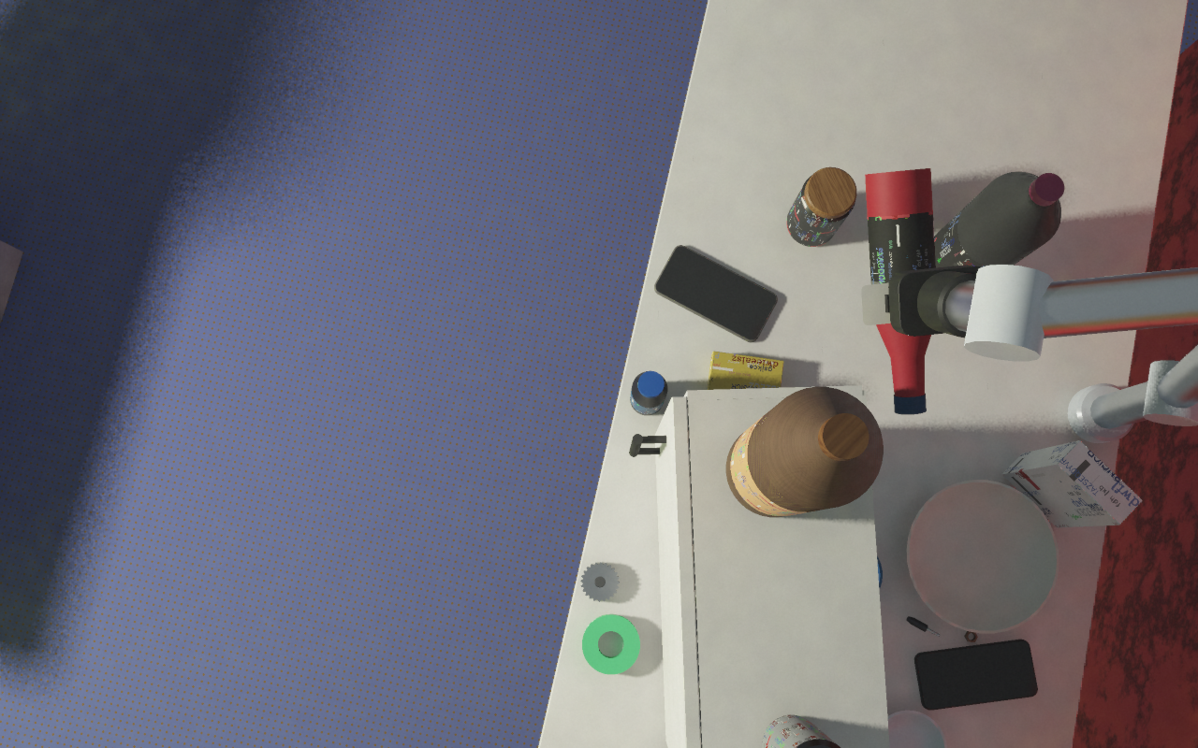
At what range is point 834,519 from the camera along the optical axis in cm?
101.3

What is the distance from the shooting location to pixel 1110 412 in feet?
4.277

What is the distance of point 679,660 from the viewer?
1.038 meters

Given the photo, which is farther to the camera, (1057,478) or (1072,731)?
(1072,731)

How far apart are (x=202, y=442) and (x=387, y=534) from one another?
43.4cm

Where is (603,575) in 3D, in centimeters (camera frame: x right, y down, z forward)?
(0.5, 24.6, 134.5)

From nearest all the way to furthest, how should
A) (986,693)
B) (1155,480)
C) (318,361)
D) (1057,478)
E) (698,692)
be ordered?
(698,692), (1057,478), (986,693), (1155,480), (318,361)

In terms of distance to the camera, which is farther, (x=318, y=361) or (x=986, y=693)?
(x=318, y=361)

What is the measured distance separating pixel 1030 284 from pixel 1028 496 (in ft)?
2.077

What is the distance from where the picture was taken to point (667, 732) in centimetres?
127.7

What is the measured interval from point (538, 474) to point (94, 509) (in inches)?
36.03

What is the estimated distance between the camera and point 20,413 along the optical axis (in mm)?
2298

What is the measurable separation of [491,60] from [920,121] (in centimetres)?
122.0

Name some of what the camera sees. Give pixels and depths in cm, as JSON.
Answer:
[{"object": "bowl", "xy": [983, 556], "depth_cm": 135.8}, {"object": "jar", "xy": [822, 207], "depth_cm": 129.5}]

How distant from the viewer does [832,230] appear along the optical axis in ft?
4.440

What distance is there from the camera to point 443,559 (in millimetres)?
2246

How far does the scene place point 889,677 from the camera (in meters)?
1.340

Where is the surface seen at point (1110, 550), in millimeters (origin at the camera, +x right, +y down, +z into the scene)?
(751, 259, 1617)
